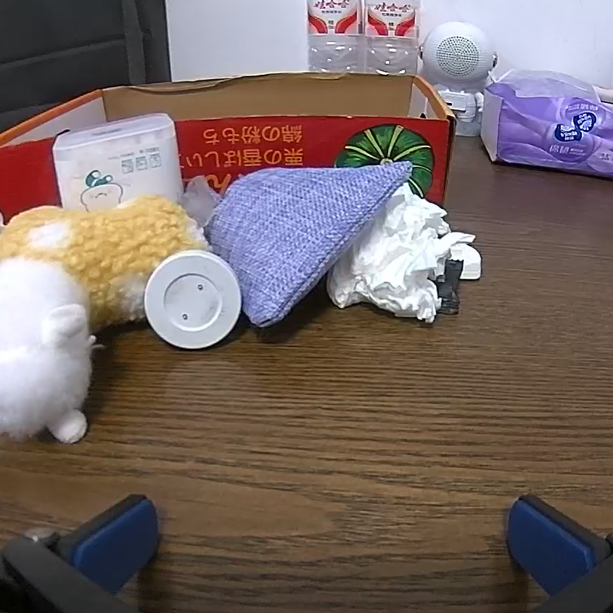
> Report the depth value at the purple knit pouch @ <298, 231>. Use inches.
~8.6 in.
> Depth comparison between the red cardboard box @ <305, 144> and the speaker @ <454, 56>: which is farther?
The speaker.
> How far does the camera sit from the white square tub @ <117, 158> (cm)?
~23.5 cm.
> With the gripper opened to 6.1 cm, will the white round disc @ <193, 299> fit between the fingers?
Yes.
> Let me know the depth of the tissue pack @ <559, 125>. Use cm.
~42.1 cm.
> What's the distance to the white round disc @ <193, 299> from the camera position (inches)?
~8.5 in.
